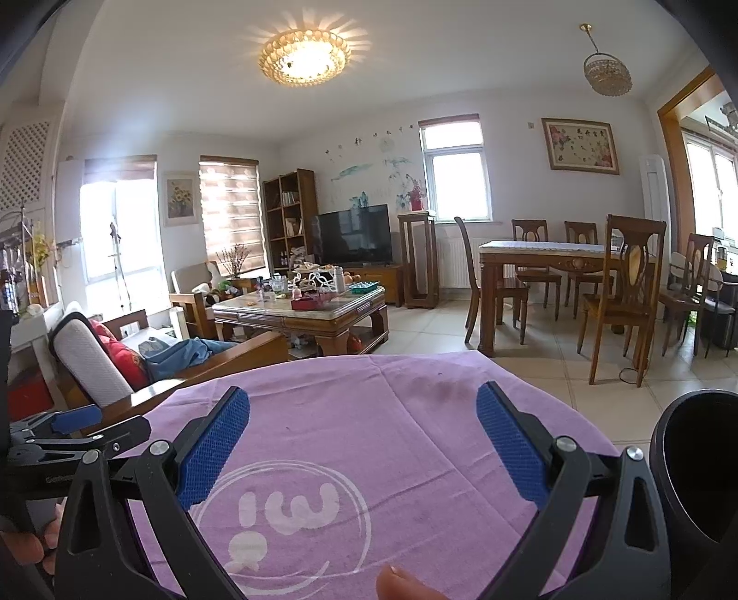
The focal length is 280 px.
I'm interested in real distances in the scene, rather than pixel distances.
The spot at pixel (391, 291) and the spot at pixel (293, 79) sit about 2527 millimetres from each other.
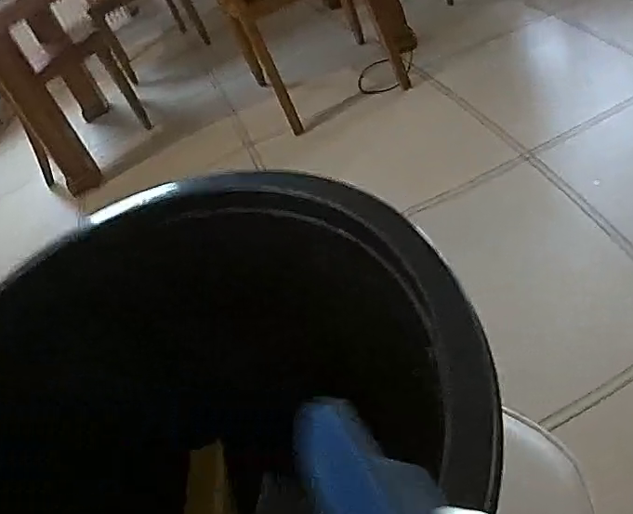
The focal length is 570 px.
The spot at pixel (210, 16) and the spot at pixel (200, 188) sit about 2966 millimetres from each other.
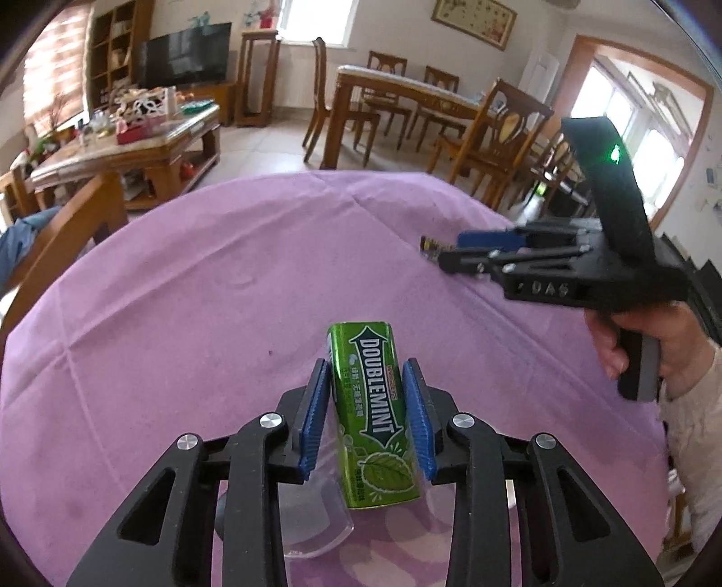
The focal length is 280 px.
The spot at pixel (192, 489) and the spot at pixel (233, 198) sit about 200 millimetres from each other.
